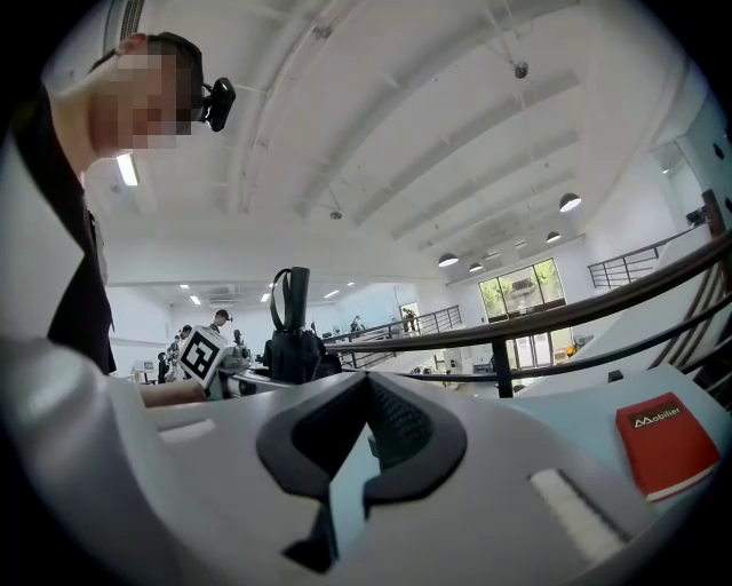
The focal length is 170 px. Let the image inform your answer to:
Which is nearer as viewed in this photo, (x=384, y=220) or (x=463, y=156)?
(x=463, y=156)

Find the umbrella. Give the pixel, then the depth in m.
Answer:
(295,343), 0.232 m

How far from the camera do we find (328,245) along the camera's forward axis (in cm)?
409.7

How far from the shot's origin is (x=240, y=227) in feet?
9.424

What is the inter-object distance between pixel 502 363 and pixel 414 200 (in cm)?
400.8

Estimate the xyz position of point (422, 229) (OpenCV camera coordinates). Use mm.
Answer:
(1578, -1700, 4830)

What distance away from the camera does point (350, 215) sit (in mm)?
3941

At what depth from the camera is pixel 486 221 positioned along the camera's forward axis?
4452 millimetres

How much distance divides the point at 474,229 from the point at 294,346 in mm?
6059

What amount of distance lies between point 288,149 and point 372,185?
175.2cm

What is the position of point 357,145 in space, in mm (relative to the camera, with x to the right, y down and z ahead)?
(-168, -2040, 2085)

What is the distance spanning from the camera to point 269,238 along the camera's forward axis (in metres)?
3.233

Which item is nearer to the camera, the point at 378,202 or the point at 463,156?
the point at 463,156

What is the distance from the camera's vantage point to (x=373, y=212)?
382.2 centimetres

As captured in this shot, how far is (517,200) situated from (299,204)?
5425 millimetres

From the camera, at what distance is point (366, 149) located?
93.94 inches

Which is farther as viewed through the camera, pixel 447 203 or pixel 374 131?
pixel 447 203

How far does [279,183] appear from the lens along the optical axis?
2.479 m
